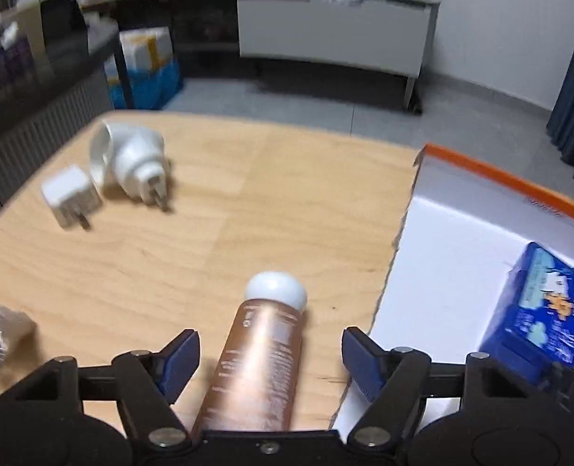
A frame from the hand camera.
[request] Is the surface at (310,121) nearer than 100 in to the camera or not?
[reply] Yep
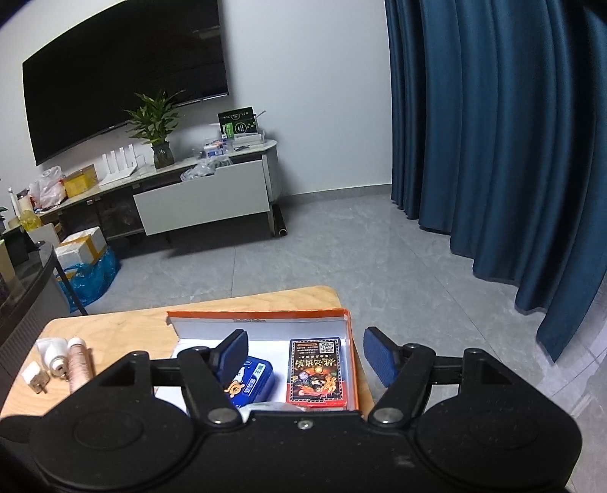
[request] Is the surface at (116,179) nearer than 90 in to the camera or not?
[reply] Yep
